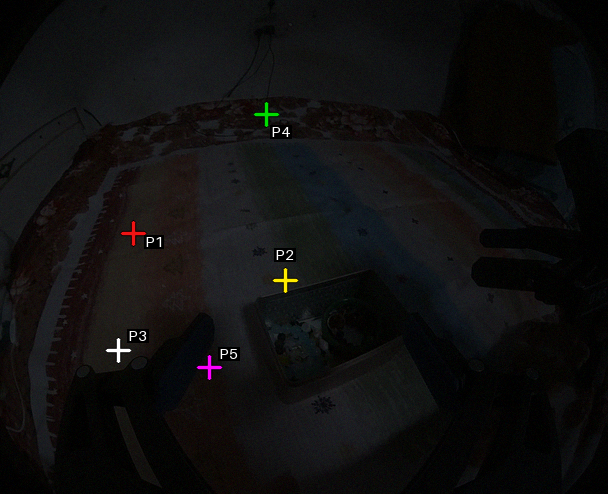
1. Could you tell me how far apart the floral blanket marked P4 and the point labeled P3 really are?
97.6 centimeters.
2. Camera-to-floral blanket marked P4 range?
86.9 centimeters.
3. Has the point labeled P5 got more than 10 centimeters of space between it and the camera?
Yes.
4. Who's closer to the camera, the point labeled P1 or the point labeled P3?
The point labeled P3.
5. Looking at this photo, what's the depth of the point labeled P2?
32.0 centimeters.
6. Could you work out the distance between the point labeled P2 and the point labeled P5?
15.6 centimeters.
